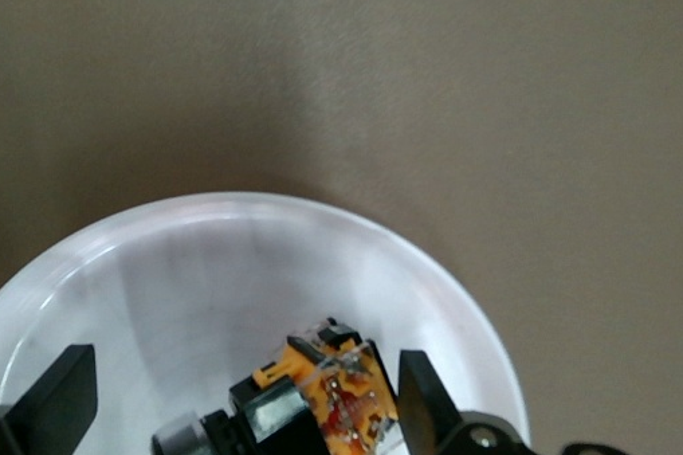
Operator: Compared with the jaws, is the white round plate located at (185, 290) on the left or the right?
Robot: Left
